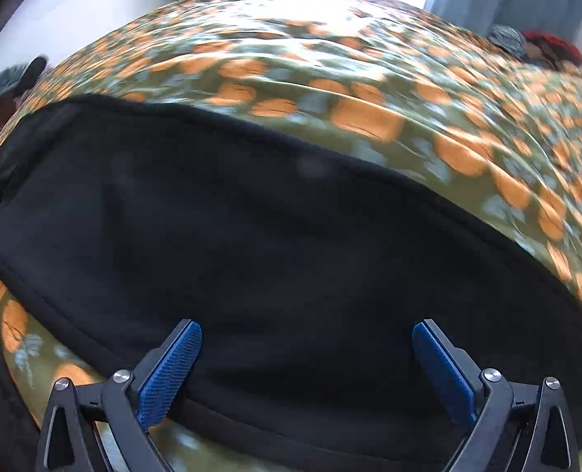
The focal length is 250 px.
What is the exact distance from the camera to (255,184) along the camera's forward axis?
0.465ft

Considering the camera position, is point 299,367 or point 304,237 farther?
point 304,237

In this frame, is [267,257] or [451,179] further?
[451,179]

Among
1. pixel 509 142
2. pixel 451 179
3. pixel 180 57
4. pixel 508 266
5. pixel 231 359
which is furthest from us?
pixel 180 57

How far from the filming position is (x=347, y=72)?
0.21 meters

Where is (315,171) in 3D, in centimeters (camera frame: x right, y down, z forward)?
(1.4, -3.9, 14.8)

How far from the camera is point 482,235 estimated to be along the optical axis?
12.6 centimetres

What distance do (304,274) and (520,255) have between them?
0.489 ft

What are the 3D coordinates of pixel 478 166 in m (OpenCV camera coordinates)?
(0.145, -0.057, 0.152)

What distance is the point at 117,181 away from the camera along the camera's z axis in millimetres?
141

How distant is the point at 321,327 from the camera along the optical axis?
10.6 centimetres

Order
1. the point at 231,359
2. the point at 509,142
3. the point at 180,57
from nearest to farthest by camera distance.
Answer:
the point at 231,359, the point at 509,142, the point at 180,57

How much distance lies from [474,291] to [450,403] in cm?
7.6

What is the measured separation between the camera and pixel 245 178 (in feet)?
0.47

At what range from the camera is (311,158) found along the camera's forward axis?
152mm

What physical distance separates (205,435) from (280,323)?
6.3 centimetres

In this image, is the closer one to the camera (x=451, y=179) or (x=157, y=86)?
(x=451, y=179)

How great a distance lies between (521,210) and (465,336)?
0.421ft

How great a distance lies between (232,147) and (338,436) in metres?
0.17

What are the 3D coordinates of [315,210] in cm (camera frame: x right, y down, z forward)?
(1.3, -1.4, 13.5)

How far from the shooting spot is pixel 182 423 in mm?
80

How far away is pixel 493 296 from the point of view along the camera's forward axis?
10.9 centimetres

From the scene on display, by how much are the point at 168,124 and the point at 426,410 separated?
9.77 inches
